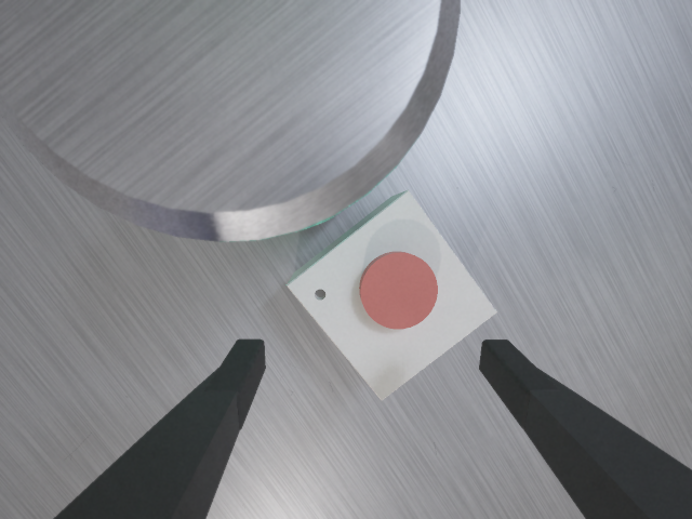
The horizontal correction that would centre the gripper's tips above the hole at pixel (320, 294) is 1.9 cm.
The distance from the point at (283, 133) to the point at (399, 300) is 9.8 cm.
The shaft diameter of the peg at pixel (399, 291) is 3.1 cm.
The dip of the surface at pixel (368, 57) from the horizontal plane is 0°.
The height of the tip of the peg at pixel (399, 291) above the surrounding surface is 0.6 cm.
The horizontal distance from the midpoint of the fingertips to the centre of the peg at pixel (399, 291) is 1.9 cm.
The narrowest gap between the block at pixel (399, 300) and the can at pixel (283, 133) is 1.0 cm.
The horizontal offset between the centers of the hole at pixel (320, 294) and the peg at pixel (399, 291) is 3.1 cm.
